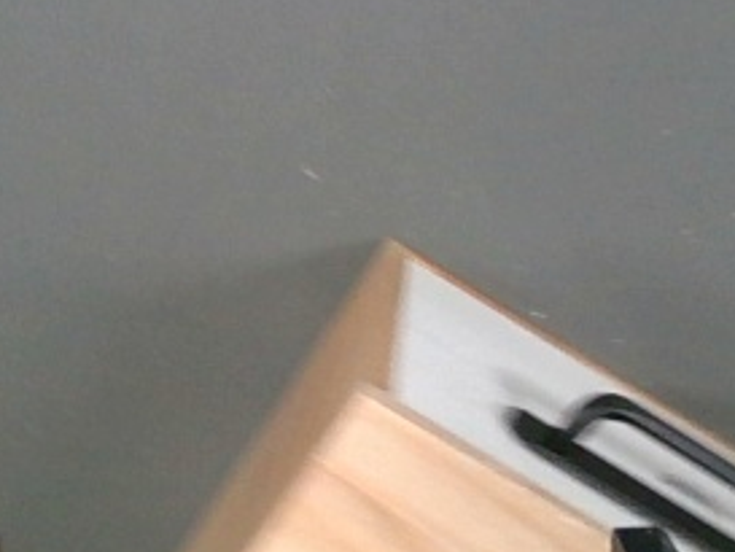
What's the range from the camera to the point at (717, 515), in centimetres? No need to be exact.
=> 46cm
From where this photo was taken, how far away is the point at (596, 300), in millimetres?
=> 576mm
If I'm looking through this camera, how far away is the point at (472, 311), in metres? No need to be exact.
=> 0.54m
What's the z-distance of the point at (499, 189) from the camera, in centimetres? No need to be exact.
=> 56cm
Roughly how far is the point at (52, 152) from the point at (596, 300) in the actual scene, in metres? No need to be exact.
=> 0.31m
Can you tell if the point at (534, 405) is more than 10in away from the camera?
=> yes
